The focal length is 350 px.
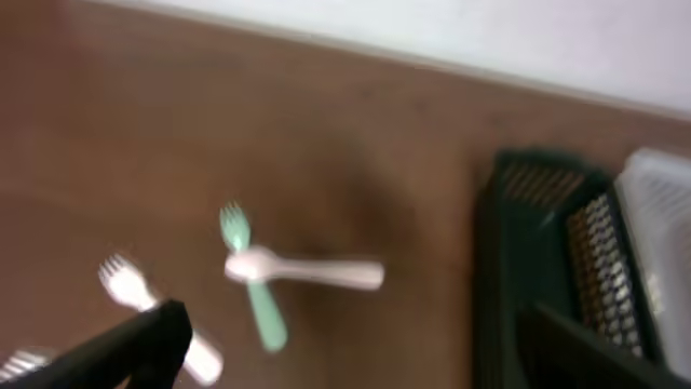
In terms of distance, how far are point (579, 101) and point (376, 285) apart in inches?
16.09

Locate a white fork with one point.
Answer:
[146,303]

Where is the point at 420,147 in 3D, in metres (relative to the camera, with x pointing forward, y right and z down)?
(0.439, 0.089, -0.060)

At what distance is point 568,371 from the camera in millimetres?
74

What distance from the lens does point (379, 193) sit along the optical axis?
15.86 inches

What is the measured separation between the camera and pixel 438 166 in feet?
1.402

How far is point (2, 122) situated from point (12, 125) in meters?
0.012

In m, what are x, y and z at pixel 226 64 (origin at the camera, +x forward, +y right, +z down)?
(0.474, -0.167, -0.178)

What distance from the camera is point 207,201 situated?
1.244 feet

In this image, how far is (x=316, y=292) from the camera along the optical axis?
346mm

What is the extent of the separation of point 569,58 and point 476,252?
360 millimetres

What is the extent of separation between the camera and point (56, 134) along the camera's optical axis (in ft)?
1.312

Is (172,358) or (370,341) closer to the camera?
(172,358)

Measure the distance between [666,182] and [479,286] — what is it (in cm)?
25.5

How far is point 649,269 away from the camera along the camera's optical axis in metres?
0.299

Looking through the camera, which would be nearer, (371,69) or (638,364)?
(638,364)

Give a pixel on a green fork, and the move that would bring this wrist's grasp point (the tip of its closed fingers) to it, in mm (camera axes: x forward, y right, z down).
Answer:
(252, 286), offset (247, -94, 56)

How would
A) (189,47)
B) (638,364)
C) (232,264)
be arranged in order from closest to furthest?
(638,364) → (232,264) → (189,47)

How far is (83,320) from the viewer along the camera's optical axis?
0.315m
